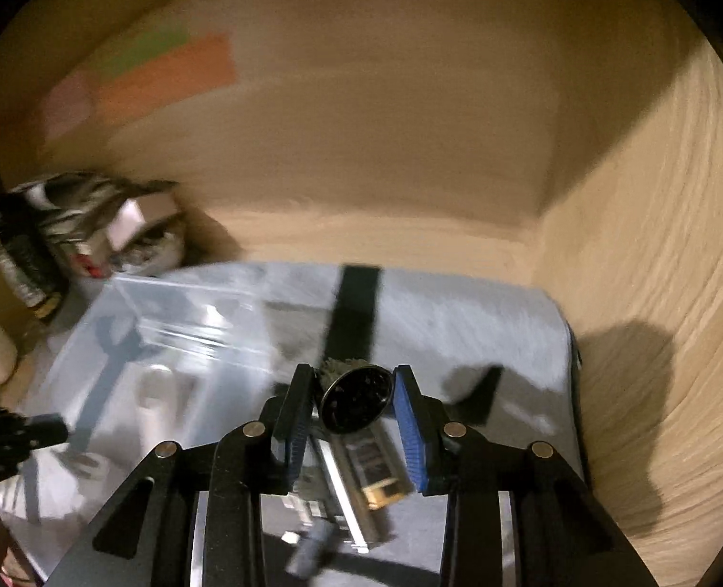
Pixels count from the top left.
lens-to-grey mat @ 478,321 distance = 235 mm
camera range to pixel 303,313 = 262 mm
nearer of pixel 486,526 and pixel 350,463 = pixel 486,526
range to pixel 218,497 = 47 mm
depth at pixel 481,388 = 203 mm
